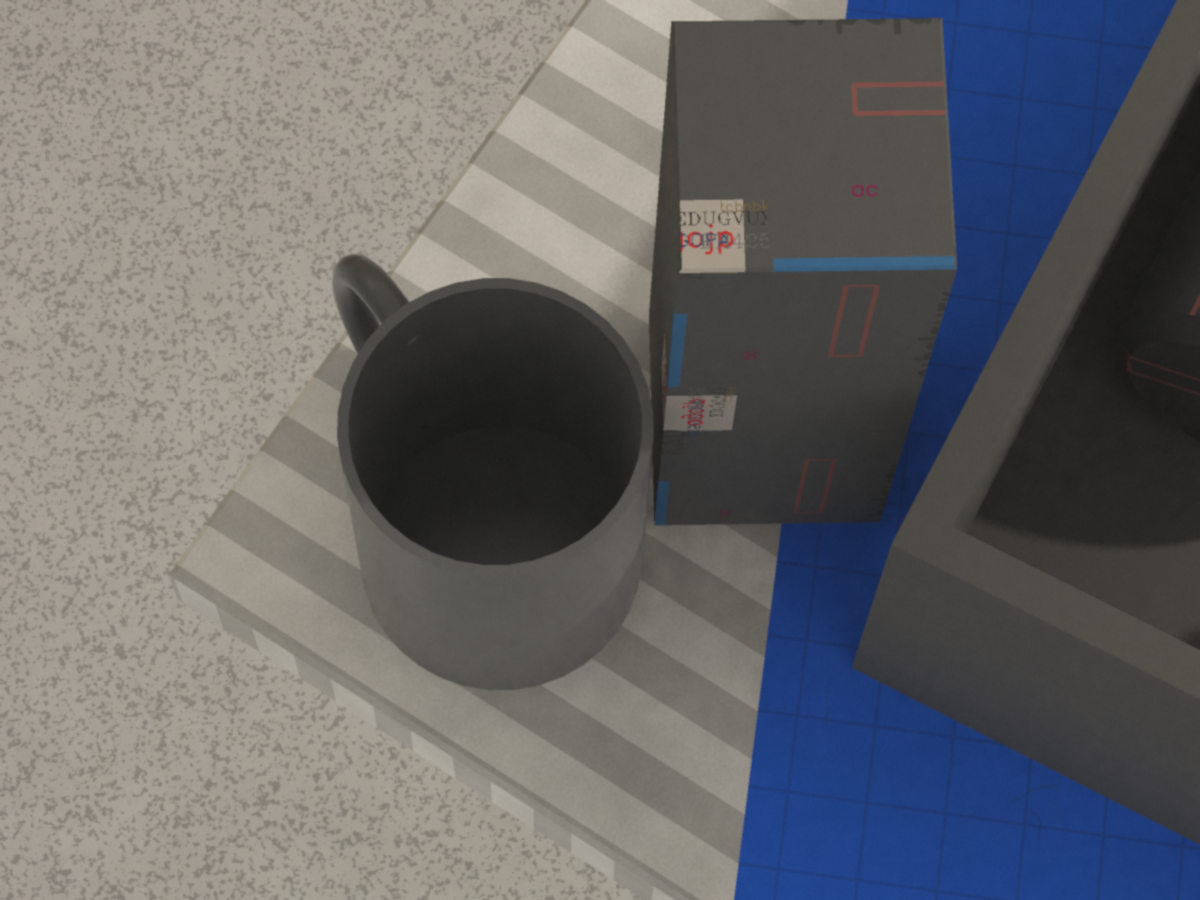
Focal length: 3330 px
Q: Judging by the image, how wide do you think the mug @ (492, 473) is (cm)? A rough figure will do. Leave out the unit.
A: 8
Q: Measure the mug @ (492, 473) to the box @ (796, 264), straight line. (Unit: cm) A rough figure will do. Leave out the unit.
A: 21
